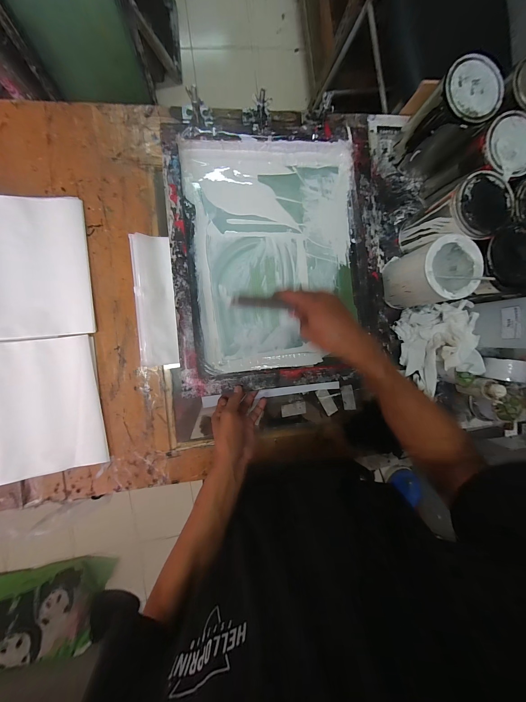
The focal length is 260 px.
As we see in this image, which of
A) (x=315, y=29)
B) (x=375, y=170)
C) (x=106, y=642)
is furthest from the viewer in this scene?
(x=106, y=642)

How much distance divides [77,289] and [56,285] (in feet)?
0.12

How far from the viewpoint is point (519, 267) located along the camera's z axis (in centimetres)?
43.9

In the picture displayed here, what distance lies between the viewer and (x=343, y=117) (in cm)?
54.7

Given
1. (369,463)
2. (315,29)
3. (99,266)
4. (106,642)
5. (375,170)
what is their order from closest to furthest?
(99,266) < (375,170) < (369,463) < (315,29) < (106,642)

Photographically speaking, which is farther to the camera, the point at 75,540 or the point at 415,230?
the point at 75,540

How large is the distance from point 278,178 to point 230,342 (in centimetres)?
35.0

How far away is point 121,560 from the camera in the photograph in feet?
4.17

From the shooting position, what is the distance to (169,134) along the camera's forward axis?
468 mm

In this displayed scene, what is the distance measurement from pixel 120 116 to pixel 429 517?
2.748ft

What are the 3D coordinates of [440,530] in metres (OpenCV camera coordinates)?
(0.223, 0.225, 0.323)

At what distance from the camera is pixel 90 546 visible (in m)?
1.26

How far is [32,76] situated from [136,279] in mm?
1115

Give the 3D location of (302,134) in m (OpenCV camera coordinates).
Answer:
(0.077, -0.417, 0.497)

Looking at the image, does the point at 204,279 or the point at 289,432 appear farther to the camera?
the point at 289,432

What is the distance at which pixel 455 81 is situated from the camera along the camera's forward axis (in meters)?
0.42

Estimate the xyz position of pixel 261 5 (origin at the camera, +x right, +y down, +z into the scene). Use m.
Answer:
(-0.005, -1.555, 1.161)

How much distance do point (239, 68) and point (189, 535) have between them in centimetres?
187.5

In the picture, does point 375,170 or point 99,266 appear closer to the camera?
point 99,266

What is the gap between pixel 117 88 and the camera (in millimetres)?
1016

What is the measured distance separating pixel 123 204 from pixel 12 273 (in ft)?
0.76

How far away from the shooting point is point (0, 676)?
3.522 ft

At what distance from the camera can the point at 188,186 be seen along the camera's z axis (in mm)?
501
